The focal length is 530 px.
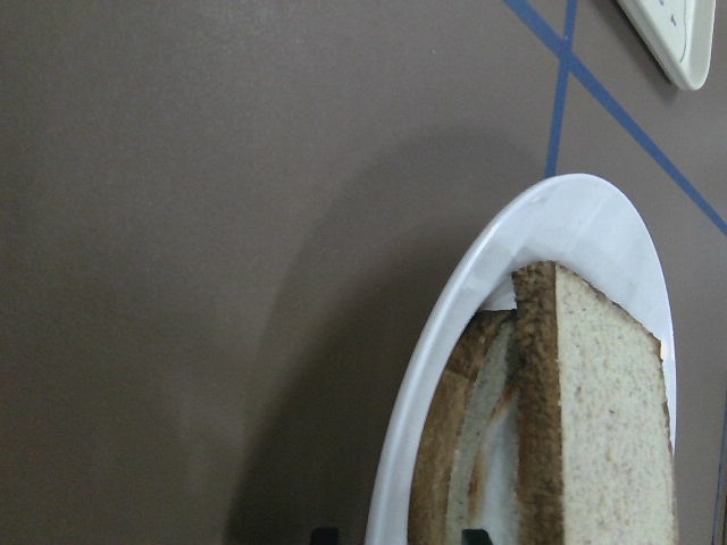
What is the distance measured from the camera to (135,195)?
11.8cm

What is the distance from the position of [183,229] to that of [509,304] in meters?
0.121

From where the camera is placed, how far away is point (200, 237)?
12.9cm

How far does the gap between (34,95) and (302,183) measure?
0.067 metres

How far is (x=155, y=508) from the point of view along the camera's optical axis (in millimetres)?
124

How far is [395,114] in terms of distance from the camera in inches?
6.88

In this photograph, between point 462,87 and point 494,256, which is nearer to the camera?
point 494,256

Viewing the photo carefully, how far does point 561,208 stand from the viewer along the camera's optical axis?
19.1cm

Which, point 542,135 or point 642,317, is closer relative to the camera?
point 542,135

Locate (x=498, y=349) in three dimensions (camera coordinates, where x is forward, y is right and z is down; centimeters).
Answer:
(18.3, 4.6, 2.5)

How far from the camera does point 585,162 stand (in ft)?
0.898

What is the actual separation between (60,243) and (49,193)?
0.010 metres

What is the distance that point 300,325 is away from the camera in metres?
0.151

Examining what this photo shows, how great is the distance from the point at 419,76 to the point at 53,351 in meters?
0.139

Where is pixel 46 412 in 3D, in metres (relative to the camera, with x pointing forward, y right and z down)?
(0.108, -0.065, 0.028)

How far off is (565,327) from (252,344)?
10.6cm

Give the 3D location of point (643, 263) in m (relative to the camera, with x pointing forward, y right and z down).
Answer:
(0.249, 0.132, -0.005)

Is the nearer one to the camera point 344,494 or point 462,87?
point 344,494

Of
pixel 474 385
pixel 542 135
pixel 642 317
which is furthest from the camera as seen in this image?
pixel 642 317

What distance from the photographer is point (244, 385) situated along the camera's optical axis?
0.139 m

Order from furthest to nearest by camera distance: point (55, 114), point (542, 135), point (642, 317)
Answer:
point (642, 317) > point (542, 135) > point (55, 114)

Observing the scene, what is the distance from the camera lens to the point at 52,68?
10.6 centimetres

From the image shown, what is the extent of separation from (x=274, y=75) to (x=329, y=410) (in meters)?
0.097
